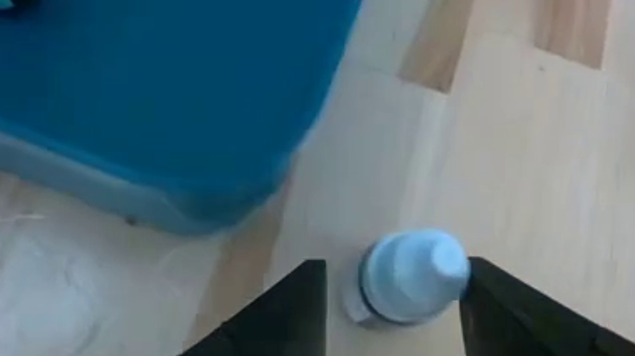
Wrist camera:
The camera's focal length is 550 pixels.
> Not the length, the width: how wide is the small white cap at (414, 272)? In centimeters, please.
1.8 centimeters.
> How much distance separates the camera from the small white cap at (414, 272)? In centimeters, please.
10.4 centimeters.
